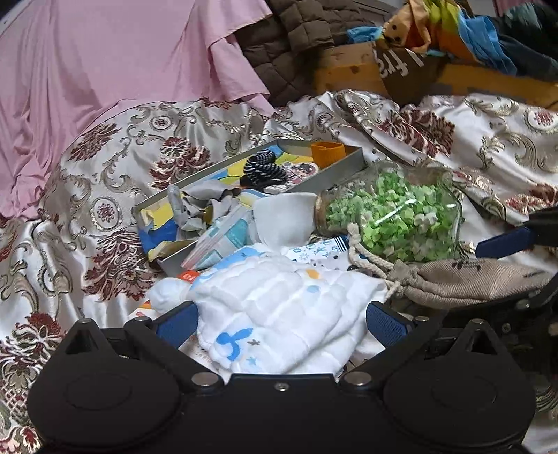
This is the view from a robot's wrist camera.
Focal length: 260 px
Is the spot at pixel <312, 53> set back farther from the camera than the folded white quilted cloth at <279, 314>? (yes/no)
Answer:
yes
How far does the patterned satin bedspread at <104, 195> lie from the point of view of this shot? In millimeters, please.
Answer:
424 mm
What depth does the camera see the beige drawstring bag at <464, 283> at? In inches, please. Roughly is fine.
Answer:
5 in
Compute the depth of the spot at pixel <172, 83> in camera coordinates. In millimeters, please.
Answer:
817 mm
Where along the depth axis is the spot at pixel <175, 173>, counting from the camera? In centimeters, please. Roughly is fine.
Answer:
53 cm
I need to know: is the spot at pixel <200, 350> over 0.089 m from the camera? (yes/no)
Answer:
yes
